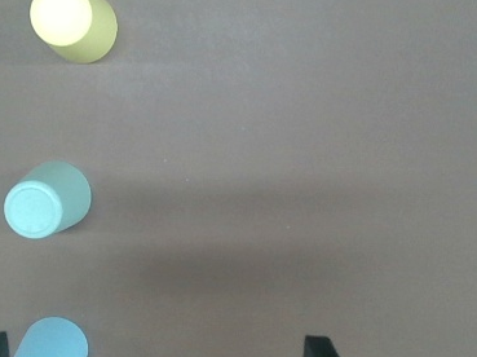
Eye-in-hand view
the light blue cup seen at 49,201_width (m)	0.064
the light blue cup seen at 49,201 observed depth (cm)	46.6
